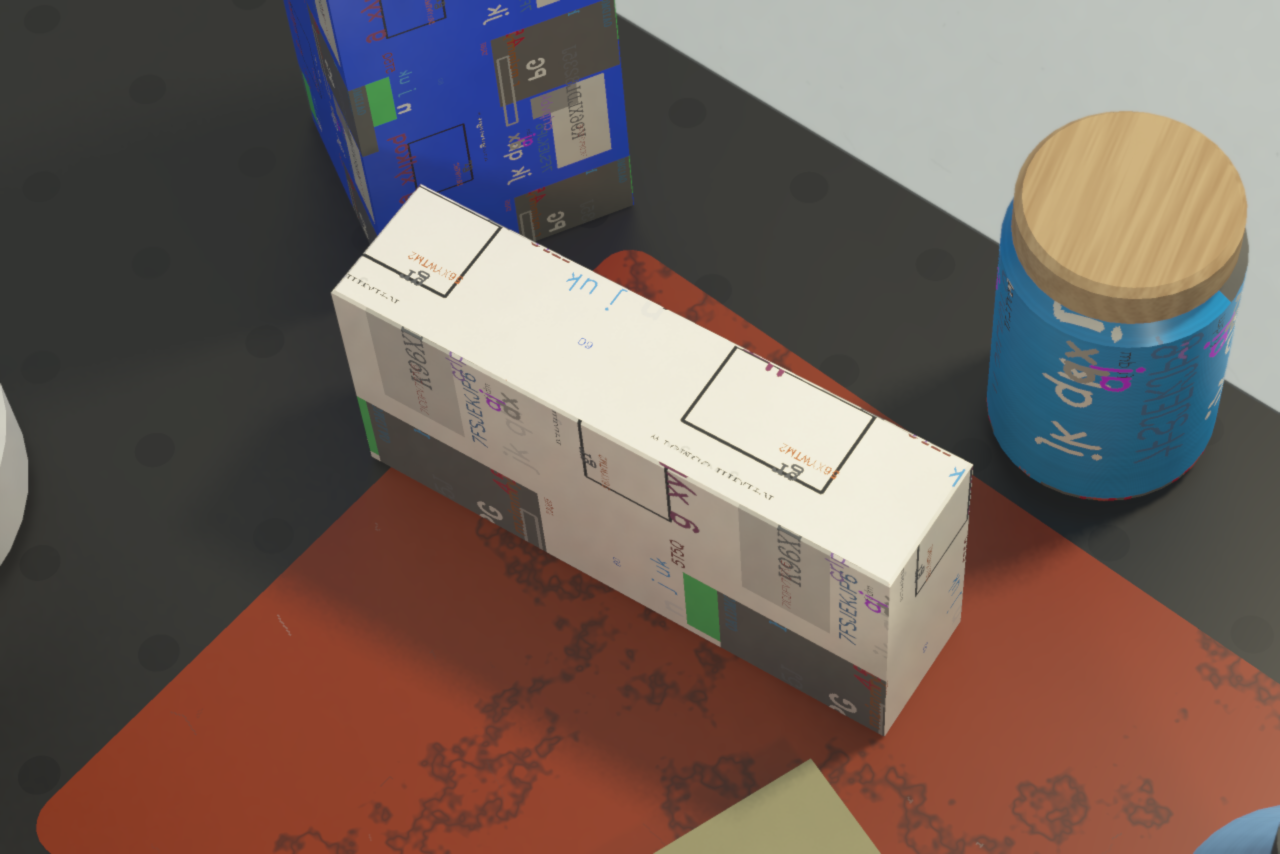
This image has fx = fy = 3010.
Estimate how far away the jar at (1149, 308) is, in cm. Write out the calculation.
Real size ≈ 6.1 cm
Edges: (996, 293), (1236, 317)
Size in pixels = √((1236 - 996)² + (317 - 293)²) = 241 px
Depth = focal length · real size / size in pixels = 3010 · 6.1 / 241 = 76.2 cm
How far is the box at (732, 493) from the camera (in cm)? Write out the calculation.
Real size ≈ 18.5 cm
Edges: (342, 280), (960, 618)
Size in pixels = √((960 - 342)² + (618 - 280)²) = 704 px
Depth = focal length · real size / size in pixels = 3010 · 18.5 / 704 = 79.1 cm
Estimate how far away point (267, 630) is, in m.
0.817
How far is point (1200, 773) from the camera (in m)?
0.780
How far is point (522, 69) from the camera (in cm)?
81.3
